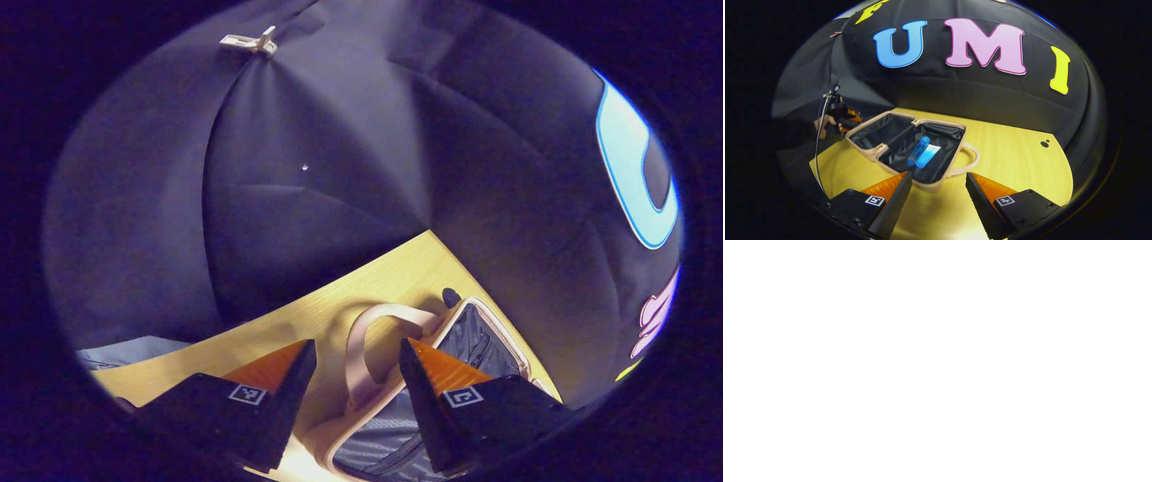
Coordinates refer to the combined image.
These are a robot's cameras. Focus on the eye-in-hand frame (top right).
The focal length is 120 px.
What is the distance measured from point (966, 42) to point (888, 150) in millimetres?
576

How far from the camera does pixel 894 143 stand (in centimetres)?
37.2

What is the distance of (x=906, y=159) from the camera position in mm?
369

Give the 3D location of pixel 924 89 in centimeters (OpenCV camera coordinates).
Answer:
(-7.6, -19.1, 59.5)

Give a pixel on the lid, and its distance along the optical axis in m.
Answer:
[876, 131], 0.443 m

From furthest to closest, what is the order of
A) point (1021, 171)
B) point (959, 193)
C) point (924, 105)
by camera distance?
point (924, 105), point (1021, 171), point (959, 193)

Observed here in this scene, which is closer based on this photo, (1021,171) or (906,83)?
(1021,171)

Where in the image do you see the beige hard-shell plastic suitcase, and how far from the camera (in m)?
(871,153), 0.316 m

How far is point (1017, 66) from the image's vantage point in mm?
350

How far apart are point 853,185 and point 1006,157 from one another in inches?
23.21

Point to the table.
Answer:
(1010, 153)

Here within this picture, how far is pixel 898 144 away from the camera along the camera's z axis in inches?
15.28

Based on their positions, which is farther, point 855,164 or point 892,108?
point 892,108

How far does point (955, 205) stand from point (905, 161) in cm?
23.9

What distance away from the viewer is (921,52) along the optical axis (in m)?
0.445

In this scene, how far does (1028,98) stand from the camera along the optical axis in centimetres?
41.7

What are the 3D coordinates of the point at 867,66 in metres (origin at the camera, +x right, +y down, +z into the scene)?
(-0.457, -0.402, 0.546)

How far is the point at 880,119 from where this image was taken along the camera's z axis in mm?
527

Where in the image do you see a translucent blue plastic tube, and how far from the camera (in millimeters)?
(919,151), 384 millimeters

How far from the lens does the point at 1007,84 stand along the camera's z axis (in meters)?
0.425

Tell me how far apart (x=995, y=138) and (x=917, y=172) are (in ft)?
1.263
